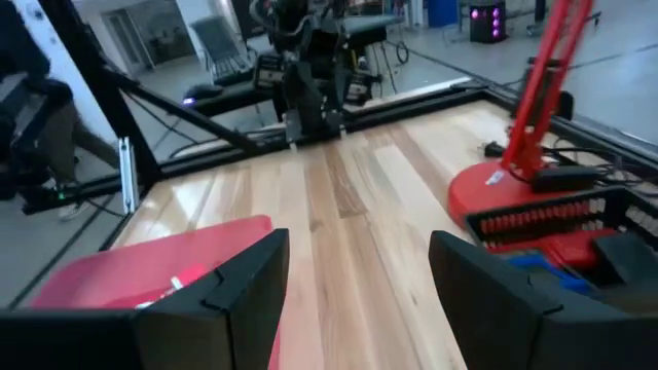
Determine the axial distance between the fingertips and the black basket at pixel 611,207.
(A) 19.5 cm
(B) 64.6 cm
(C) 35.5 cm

A

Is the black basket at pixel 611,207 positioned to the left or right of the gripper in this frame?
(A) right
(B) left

A

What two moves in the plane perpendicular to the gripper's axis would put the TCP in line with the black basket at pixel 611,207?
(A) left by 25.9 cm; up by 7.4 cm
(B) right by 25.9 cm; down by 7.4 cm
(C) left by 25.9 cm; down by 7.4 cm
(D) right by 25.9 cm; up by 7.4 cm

B

